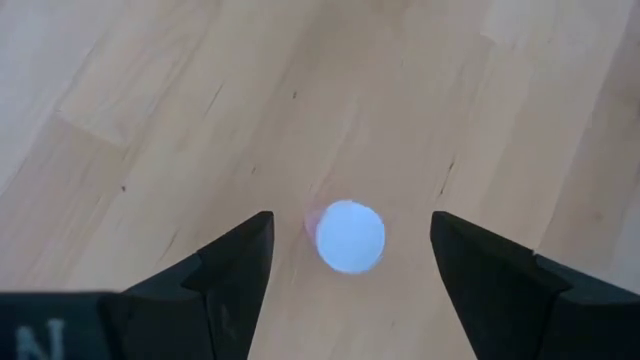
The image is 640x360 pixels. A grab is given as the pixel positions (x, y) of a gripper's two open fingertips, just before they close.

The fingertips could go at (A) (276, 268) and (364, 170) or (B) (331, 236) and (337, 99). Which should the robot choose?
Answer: A

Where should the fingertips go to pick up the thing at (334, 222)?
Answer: [[313, 279], [355, 182]]

